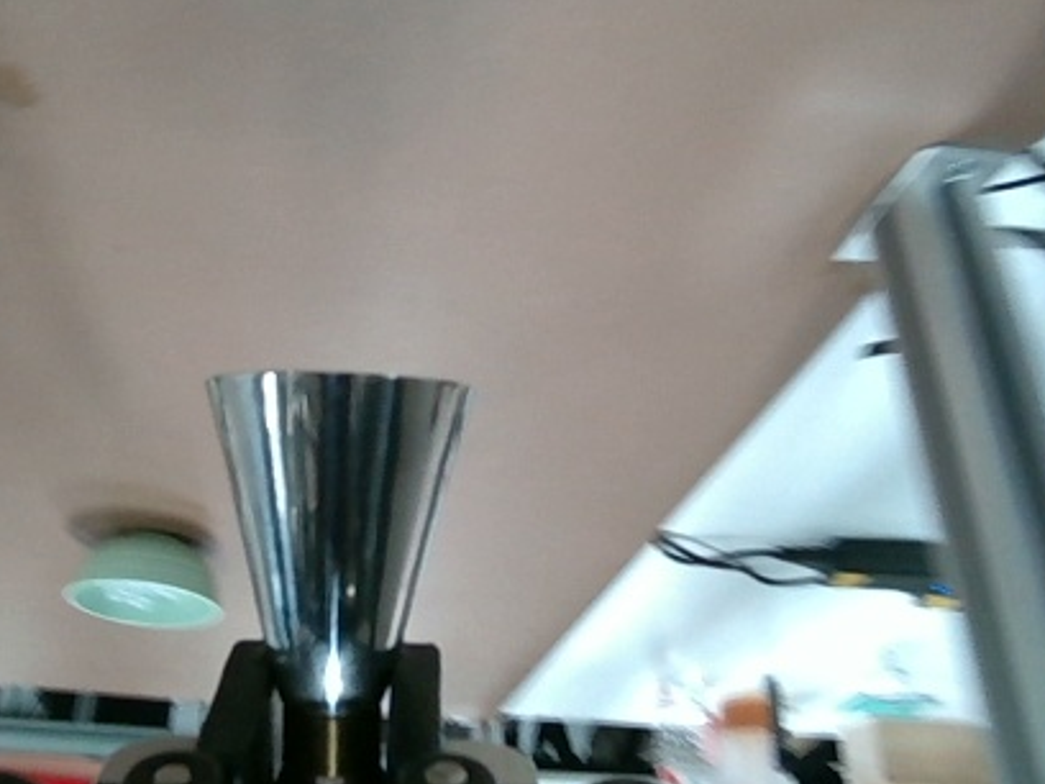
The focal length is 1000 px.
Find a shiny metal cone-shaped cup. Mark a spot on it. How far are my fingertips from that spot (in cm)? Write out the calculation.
Where the fingertips would meet: at (332, 740), depth ~ 16.4 cm
Shiny metal cone-shaped cup: at (339, 457), depth ~ 13.7 cm
Forward = object depth - fingertip depth = 13.7 - 16.4 = -2.7 cm
Right of the fingertips ~ 0.3 cm
Down from the fingertips ~ -4.9 cm
Total distance = sqrt(forward**2 + right**2 + down**2) = sqrt((-2.7)**2 + 0.3**2 + (-4.9)**2) = 5.6 cm
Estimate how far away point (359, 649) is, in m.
0.139
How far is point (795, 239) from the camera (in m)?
0.483
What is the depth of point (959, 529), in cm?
37.9
